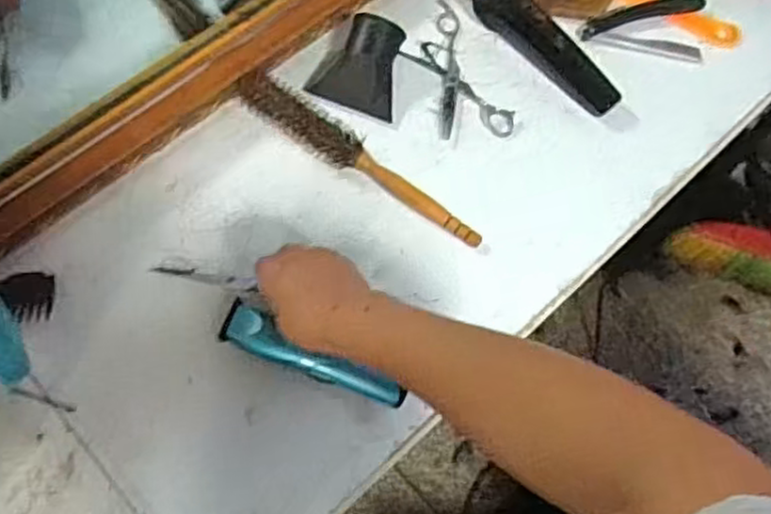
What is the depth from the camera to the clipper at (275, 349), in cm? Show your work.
Edge pixels: (225, 316), (401, 404)
Real span across the view ≈ 15.3 cm
Span in pixels = √((401 - 225)² + (404 - 316)²) = 197 px
Focal length ≈ 710 px
Depth = focal length × real span / span in pixels = 710 × 15.3 / 197 = 55.1 cm
